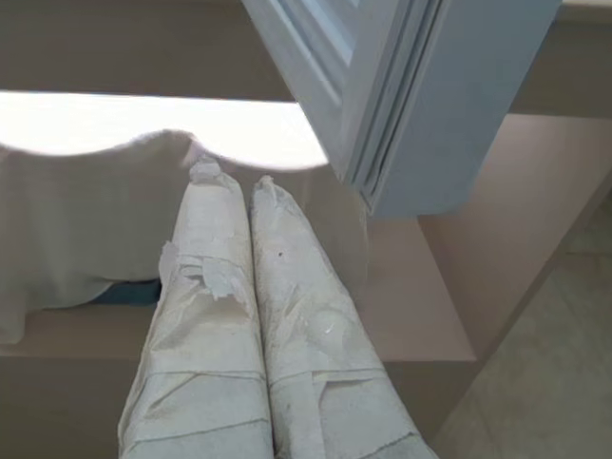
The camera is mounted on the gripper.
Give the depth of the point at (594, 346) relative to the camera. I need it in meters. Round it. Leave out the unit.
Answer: 1.50
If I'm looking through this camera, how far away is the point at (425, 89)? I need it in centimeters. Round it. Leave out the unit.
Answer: 22
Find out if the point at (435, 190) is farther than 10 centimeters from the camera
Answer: yes
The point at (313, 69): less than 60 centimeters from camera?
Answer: yes
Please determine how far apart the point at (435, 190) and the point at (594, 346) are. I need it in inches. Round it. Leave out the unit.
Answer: 55
